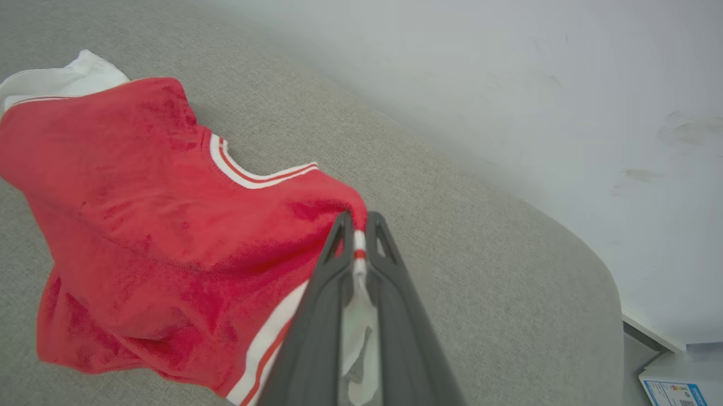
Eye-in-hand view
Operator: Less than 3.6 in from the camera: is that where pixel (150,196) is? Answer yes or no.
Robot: No.
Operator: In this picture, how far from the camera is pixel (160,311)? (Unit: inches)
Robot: About 6.2 in.
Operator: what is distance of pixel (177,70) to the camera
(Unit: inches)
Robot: About 12.1 in.
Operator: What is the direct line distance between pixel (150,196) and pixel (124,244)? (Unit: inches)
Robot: About 1.3 in.
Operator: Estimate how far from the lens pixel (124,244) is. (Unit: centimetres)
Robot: About 16.1 cm.
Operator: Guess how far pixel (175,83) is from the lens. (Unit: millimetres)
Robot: About 242 mm.
